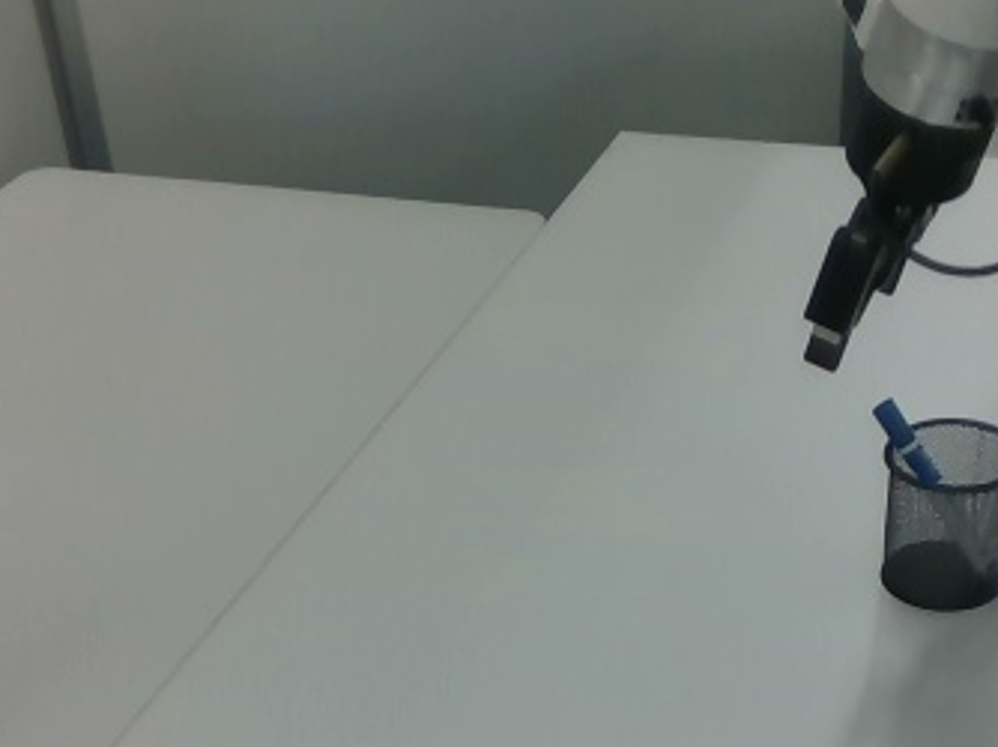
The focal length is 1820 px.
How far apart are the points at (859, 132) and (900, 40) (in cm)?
7.2
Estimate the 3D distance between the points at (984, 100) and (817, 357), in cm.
18.4
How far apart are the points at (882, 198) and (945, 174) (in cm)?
3.6
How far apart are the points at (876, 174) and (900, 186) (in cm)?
1.5
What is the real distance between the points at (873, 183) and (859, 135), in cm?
2.7
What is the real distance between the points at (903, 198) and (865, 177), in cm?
2.5
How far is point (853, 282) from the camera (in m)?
1.02
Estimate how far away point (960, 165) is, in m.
0.99
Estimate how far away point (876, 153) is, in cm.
99.9
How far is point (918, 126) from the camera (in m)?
1.00
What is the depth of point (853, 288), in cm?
101.9
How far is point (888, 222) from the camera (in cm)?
102.0
